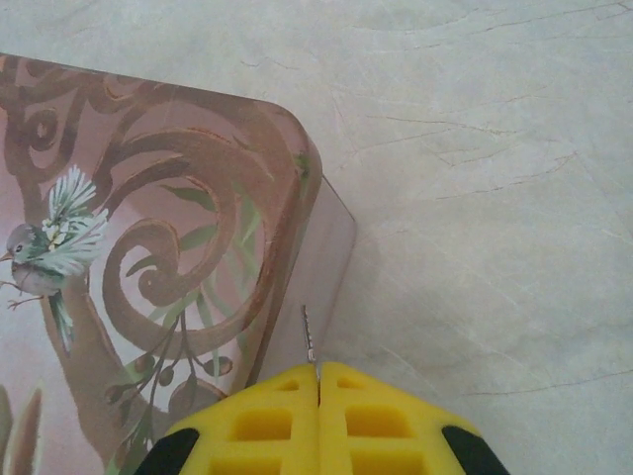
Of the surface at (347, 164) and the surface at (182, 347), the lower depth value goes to the surface at (182, 347).
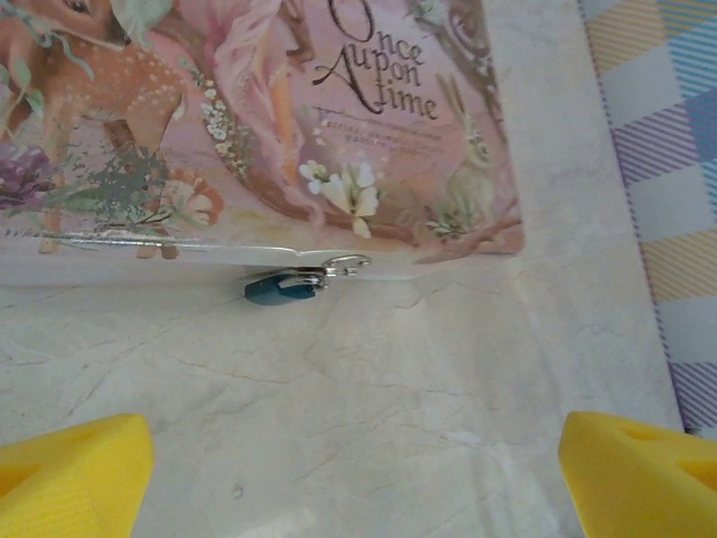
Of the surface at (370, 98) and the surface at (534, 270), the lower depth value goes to the surface at (370, 98).
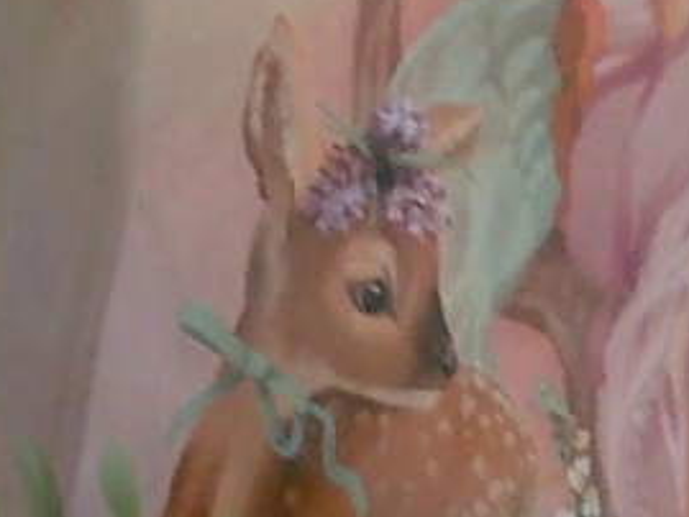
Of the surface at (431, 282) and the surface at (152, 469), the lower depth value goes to the surface at (152, 469).
